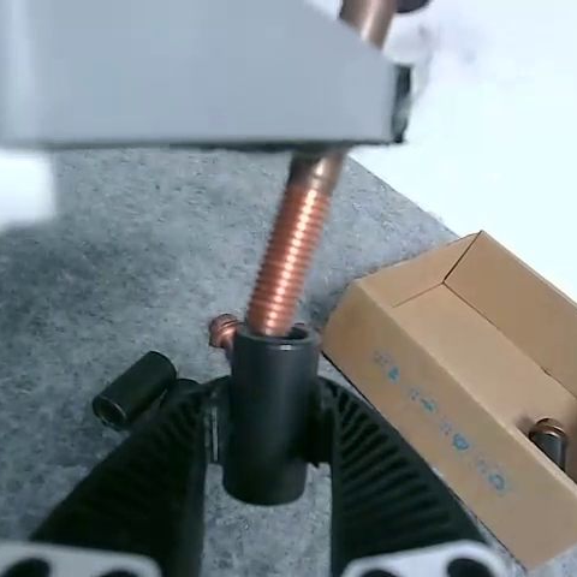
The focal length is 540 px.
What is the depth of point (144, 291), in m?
0.289
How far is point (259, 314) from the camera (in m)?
0.116
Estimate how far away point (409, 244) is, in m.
0.435
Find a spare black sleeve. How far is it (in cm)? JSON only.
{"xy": [135, 391], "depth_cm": 22.6}
